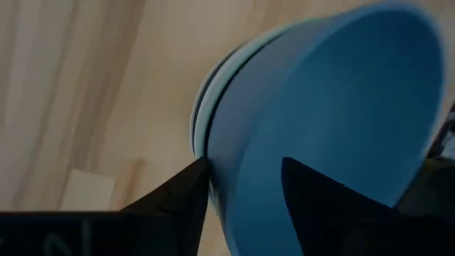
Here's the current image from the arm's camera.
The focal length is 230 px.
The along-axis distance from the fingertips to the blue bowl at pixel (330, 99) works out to 0.074 m.
